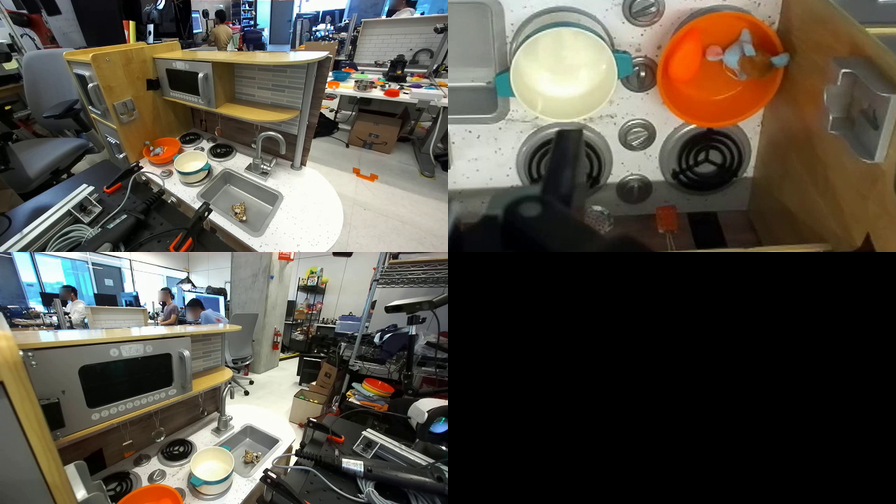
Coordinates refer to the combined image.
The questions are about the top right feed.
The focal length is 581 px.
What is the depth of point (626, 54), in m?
0.73
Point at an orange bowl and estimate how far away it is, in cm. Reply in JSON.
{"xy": [722, 99], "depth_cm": 73.2}
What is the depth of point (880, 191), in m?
0.54
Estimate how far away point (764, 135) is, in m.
0.79
